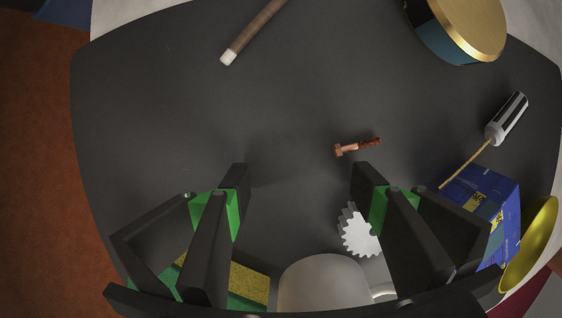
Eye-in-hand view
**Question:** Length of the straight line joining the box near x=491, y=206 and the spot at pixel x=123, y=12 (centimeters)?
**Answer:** Roughly 29.9 cm.

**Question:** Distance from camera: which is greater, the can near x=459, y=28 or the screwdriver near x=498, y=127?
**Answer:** The screwdriver is the farther one.

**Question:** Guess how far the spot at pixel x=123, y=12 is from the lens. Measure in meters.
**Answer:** About 0.113 m from the camera.

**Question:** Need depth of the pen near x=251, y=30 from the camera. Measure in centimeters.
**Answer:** 11.0 cm.

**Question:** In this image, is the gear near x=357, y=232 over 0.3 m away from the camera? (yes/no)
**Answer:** No

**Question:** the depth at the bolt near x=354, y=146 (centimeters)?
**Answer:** The depth is 12.4 cm.

